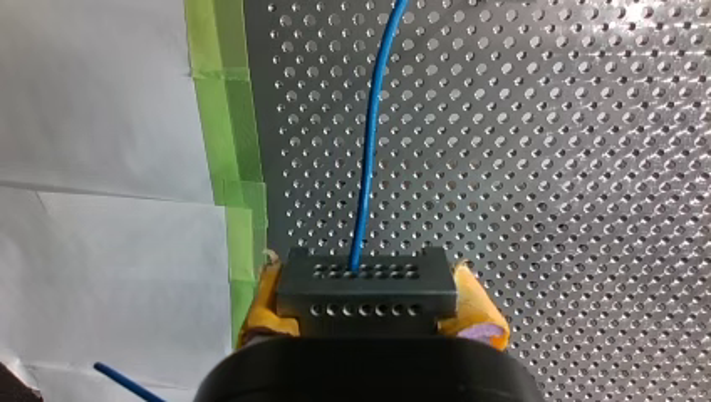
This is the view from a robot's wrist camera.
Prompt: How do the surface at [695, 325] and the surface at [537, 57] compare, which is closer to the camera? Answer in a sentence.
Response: The surface at [537, 57] is in front.

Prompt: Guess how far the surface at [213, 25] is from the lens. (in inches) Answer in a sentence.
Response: Its depth is about 16.6 inches.

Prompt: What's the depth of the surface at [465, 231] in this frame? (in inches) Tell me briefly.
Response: Somewhere near 18.5 inches.

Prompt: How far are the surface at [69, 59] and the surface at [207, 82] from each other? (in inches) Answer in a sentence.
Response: I'd say 5.0 inches.

